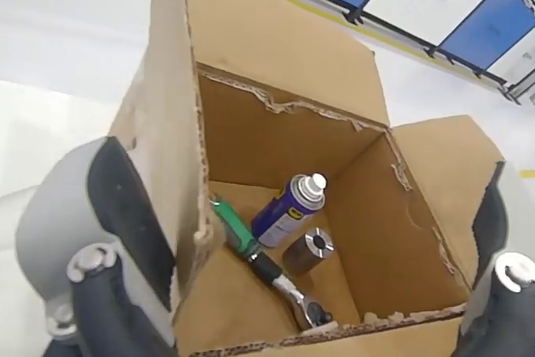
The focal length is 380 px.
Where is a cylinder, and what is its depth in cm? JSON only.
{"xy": [315, 246], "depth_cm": 43.3}
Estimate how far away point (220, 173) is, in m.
0.458
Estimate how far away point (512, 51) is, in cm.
463.0
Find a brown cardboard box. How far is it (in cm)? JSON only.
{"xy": [273, 93], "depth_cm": 38.2}
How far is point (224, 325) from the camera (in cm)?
36.0
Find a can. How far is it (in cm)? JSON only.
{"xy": [301, 197], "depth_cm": 39.5}
